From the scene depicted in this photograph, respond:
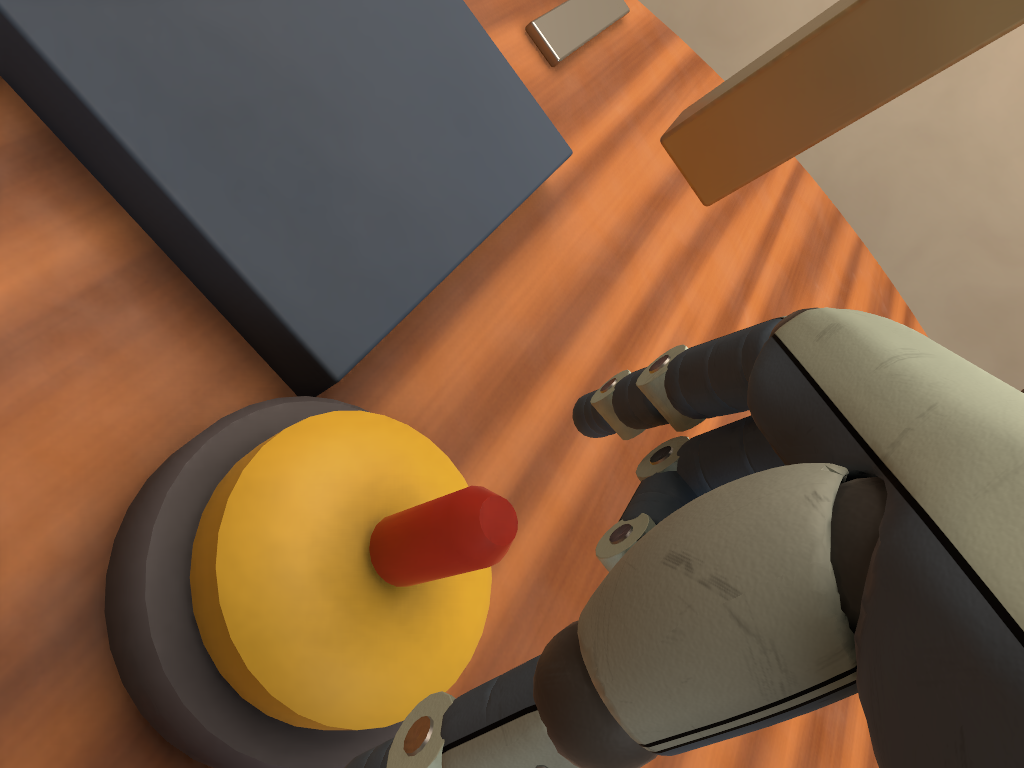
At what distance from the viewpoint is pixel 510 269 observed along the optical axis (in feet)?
1.23

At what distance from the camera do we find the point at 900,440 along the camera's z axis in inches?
3.03

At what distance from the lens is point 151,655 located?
0.617 ft

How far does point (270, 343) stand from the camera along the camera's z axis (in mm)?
258

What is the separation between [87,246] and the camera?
0.779 ft

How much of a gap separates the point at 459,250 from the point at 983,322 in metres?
2.56

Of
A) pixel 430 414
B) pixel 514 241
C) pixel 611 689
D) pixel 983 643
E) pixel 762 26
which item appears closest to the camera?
pixel 983 643

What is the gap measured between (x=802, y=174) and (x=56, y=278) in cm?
67.4

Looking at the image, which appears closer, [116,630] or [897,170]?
[116,630]

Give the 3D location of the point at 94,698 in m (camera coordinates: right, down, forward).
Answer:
(-0.113, 0.085, 0.199)

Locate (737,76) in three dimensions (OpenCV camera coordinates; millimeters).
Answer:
(76, -103, 246)

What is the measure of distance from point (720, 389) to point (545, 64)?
389mm

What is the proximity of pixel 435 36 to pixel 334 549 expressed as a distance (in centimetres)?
26.8

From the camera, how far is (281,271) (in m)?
0.25

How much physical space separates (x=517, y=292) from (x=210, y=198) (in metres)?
0.17

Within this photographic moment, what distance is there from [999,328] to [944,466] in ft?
9.02

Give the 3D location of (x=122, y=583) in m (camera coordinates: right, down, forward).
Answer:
(-0.104, 0.053, 0.196)

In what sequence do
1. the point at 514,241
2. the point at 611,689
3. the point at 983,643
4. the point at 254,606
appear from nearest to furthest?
the point at 983,643 < the point at 611,689 < the point at 254,606 < the point at 514,241

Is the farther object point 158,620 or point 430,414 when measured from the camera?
point 430,414

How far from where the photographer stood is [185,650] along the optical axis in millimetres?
192

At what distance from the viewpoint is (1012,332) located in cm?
234.1

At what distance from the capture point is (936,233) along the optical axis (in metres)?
2.27

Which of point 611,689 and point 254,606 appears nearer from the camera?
point 611,689
